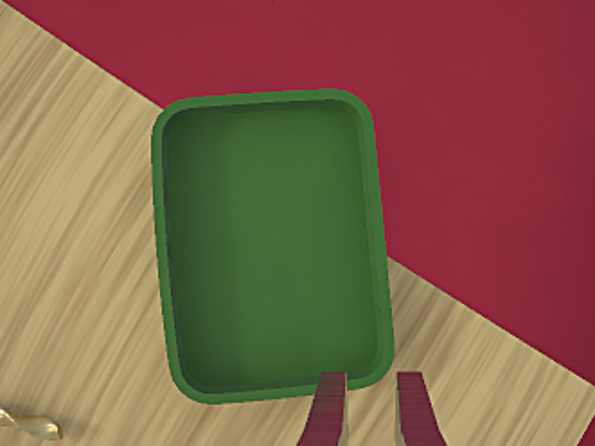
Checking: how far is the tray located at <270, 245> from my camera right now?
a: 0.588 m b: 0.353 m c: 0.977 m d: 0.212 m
d
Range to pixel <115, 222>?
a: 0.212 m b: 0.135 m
a
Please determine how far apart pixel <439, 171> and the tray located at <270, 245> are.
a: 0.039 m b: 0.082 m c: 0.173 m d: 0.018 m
b
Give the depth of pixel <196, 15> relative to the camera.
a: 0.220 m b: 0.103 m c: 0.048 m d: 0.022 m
a
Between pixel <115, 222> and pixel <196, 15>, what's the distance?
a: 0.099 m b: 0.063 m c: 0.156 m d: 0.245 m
a
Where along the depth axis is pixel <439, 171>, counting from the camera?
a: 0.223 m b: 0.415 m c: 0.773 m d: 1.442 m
a
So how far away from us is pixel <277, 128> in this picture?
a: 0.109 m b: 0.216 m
b
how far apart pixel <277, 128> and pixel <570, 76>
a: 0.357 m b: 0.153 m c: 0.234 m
b
